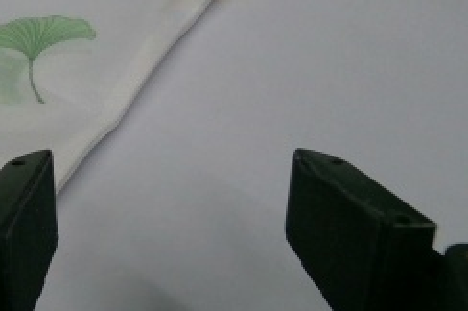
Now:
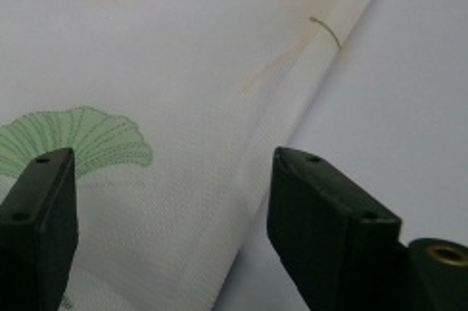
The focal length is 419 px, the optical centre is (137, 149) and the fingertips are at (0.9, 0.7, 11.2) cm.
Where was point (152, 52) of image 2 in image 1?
out of view
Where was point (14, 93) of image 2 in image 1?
[12, 10]
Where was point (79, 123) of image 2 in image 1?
[55, 25]
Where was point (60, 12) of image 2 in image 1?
out of view
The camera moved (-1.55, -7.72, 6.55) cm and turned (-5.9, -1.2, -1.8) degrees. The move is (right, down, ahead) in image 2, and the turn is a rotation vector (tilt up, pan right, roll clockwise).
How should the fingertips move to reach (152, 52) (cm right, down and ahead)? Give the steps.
Match in image 1: out of view, so can't triangulate
Depth by eye: about 15.4 cm
Right of the camera = (x - centre x) * depth / focal length = (152 - 137) * 15.4 / 419 = 0.6 cm
Down from the camera = (y - centre y) * depth / focal length = (52 - 149) * 15.4 / 419 = -3.6 cm
Offset = (right, down, depth) - fingertips = (0.6, -3.6, 15.4) - (0.9, 0.7, 11.2) = (-0.3, -4.3, 4.2) cm
If I closed now, would that point be between the fingertips? no
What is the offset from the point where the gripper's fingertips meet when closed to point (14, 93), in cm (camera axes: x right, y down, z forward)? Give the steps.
Match in image 1: (12, 10)
Lens distortion: small
With the camera's turn undone = (12, 10) rotated by (5.9, 1.2, 1.8) degrees = (22, -43)
Disparity in y = -43 - 93 = -136 px
Pixels from centre = -43 - 149 = -192 px
Depth = (focal length * move down - pixels from centre * move ahead) / disparity = (419 * (-7.72) - (-192) * 6.55) / (-136) = (-3234.68 - (-1257.6)) / (-136) = -1977.08 / (-136) = 14.5 cm
Right of the camera = (x - centre x) * depth / focal length = (14 - 137) * 14.5 / 419 = -4.3 cm
Down from the camera = (y - centre y) * depth / focal length = (93 - 149) * 14.5 / 419 = -1.9 cm
Offset = (right, down, depth) - fingertips = (-4.3, -1.9, 14.5) - (0.9, 0.7, 11.2) = (-5.2, -2.6, 3.3) cm
If I closed now, would that point be between the fingertips? no
